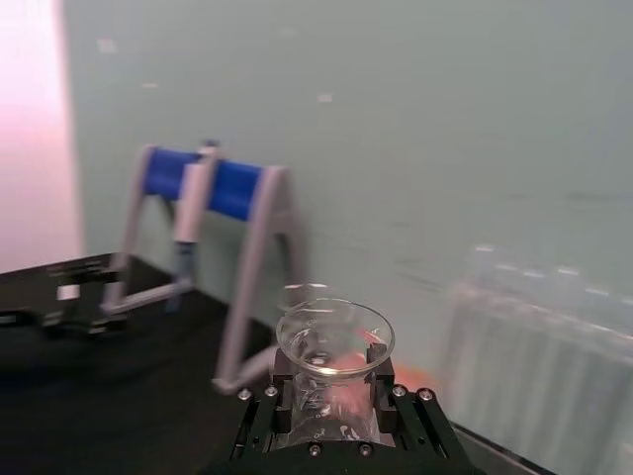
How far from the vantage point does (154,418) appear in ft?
1.39

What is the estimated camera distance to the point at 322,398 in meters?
0.14

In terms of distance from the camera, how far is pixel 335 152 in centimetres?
50.7

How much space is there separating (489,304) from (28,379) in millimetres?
532

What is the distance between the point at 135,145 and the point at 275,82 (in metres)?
0.42

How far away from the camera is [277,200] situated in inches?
18.02

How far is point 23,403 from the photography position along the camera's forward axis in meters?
0.43

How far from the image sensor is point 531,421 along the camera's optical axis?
40.0cm

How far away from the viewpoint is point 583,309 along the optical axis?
1.152 feet

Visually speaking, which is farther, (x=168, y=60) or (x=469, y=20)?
(x=168, y=60)

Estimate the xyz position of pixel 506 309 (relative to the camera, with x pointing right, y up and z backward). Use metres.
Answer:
(0.182, -0.068, -0.366)

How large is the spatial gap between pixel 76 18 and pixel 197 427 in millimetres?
948

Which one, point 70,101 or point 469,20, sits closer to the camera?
point 469,20

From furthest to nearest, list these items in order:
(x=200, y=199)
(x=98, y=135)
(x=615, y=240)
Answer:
(x=98, y=135) > (x=200, y=199) > (x=615, y=240)

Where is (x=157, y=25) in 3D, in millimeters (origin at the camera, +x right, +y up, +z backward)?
(-284, 385, -700)

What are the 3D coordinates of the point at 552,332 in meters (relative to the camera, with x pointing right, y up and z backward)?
(0.227, -0.090, -0.368)

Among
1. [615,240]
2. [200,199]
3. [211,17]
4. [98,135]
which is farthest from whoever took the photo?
[98,135]

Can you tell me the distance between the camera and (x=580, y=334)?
1.145 ft

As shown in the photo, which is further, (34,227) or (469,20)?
(34,227)

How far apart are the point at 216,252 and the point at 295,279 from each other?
0.23 meters

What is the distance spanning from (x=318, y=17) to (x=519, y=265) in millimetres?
379

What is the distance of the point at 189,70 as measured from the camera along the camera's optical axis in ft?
2.19

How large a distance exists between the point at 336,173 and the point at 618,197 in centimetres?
29.8
